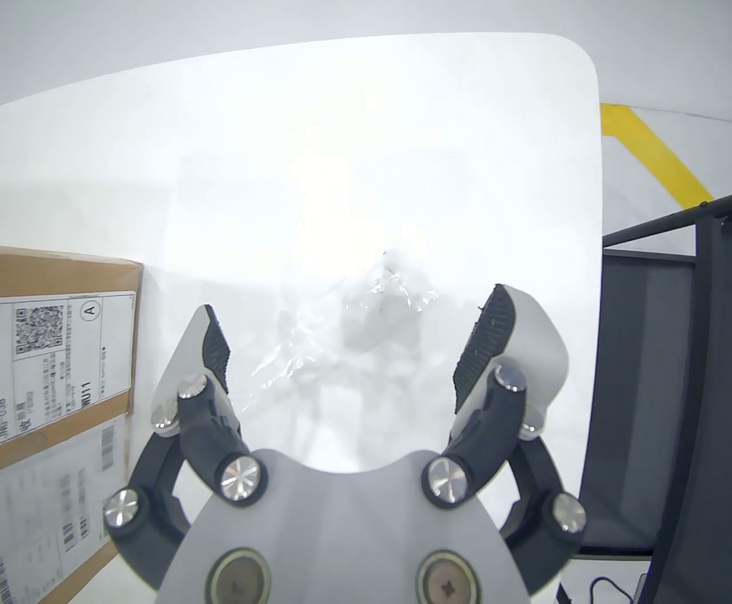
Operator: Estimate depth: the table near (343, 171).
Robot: About 17.6 centimetres
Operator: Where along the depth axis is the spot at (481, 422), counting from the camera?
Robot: About 6.8 centimetres
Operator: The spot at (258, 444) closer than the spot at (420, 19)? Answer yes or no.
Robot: Yes
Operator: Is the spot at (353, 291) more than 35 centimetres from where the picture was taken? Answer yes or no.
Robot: No
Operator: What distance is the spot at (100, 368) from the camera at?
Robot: About 16.9 centimetres
